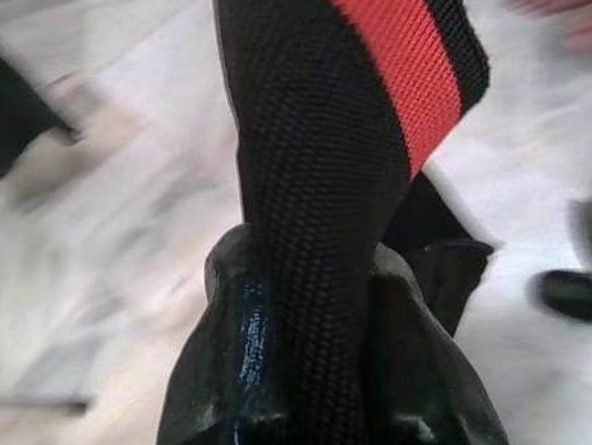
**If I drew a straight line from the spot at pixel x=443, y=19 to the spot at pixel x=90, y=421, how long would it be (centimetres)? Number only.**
95.5

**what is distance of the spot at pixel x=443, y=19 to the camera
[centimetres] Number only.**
7.4

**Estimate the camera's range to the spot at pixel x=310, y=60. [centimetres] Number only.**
6.2

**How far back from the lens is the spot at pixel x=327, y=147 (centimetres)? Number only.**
6.2

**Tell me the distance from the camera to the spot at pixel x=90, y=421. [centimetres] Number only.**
87.5

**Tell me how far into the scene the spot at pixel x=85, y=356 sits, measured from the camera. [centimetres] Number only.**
91.5

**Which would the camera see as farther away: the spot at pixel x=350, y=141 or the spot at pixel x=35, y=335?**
spot at pixel x=35, y=335

